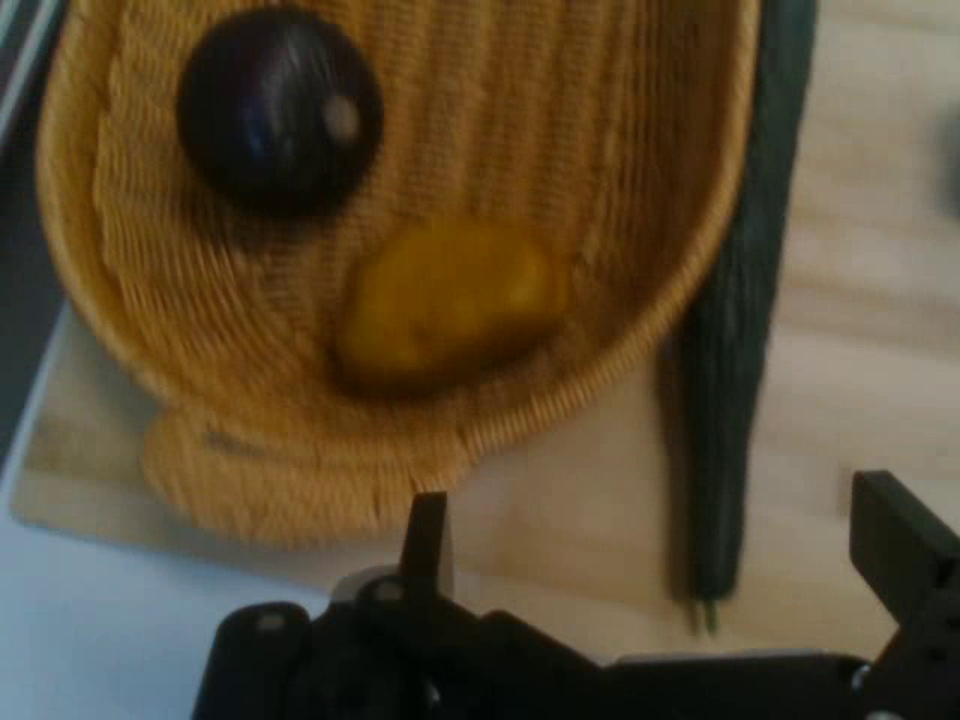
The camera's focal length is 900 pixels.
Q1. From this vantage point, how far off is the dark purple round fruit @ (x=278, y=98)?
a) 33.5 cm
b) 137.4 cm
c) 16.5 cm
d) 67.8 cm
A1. a

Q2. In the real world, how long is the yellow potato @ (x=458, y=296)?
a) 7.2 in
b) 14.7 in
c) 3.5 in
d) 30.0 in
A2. c

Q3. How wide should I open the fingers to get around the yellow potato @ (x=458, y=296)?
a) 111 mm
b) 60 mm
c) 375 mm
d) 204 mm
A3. b

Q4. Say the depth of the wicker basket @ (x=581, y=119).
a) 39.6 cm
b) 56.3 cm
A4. a

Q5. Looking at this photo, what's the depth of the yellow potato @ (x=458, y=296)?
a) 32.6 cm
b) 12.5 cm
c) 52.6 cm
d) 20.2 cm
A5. a

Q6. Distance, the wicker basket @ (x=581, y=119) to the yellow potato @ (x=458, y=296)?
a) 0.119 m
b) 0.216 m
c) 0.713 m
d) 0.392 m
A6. a

